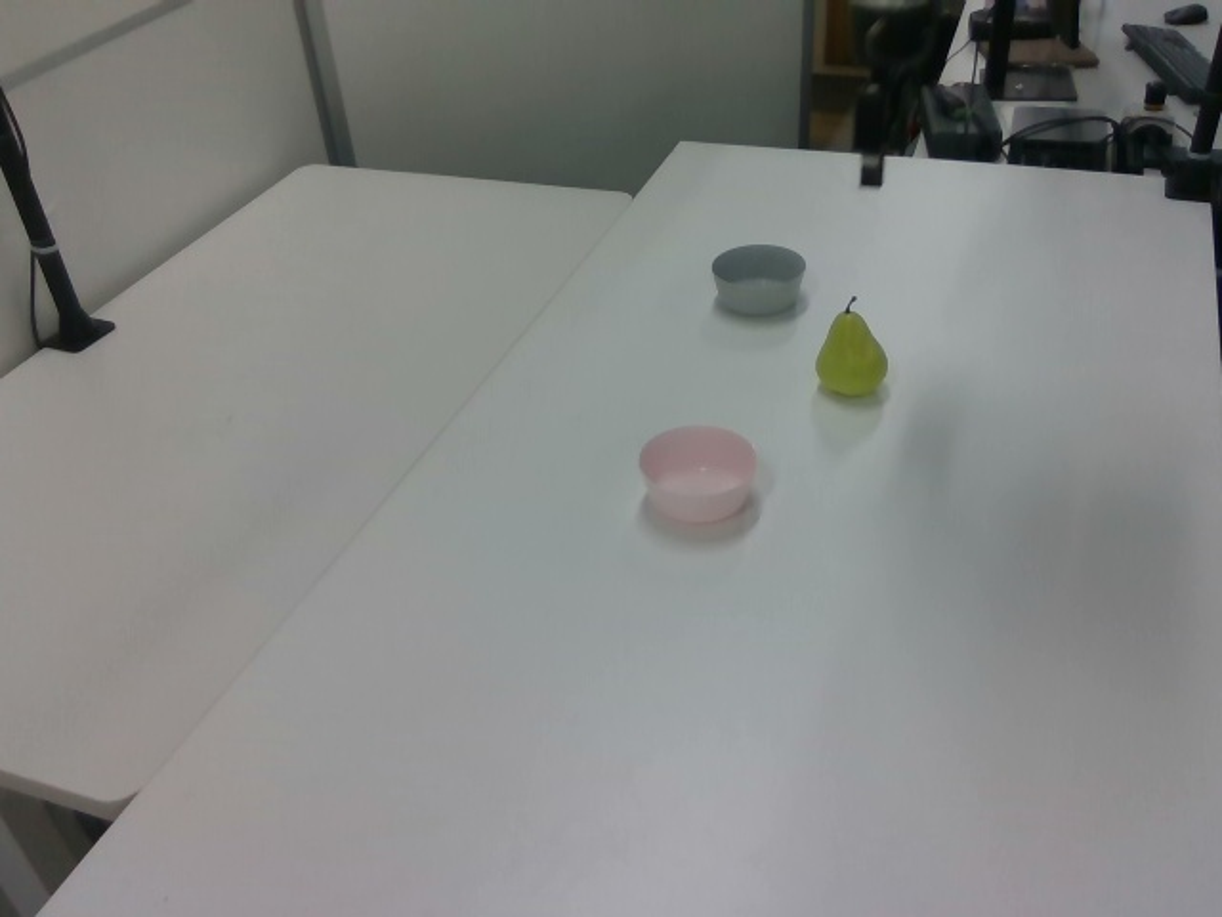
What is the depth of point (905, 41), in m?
1.04
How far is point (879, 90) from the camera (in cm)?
104.8
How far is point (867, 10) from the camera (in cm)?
105.3
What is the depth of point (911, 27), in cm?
103.8
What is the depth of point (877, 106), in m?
1.05
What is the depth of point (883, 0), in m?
1.02
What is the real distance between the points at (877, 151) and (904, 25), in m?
0.11
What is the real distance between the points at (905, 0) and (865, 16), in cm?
4.1
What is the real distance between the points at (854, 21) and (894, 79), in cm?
6.4
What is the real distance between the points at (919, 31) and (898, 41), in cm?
2.0
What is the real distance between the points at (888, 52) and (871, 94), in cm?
4.2
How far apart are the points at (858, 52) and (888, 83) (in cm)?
4.1
